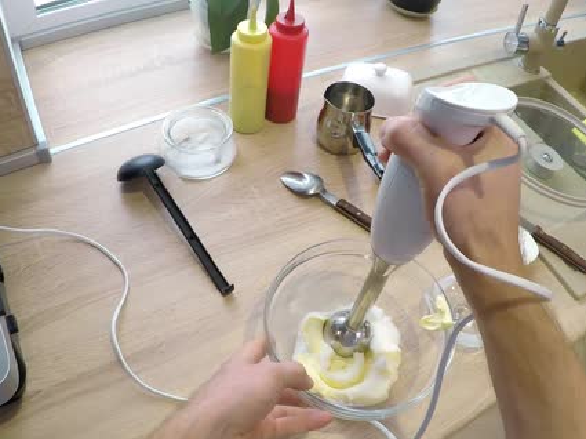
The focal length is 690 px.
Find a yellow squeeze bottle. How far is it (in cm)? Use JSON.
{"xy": [248, 73], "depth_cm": 92.9}
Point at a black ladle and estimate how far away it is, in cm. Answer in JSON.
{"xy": [174, 211], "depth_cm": 88.1}
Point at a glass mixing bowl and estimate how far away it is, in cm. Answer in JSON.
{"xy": [338, 291], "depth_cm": 85.7}
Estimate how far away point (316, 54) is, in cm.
113.4
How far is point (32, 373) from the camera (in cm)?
75.7
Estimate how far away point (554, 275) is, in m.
0.87
